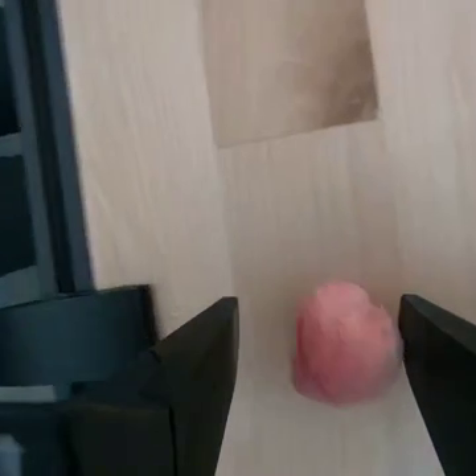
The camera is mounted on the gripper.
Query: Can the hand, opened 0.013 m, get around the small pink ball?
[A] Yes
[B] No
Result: [B]
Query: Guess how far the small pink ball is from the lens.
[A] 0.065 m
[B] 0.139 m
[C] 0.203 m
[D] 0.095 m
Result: [D]
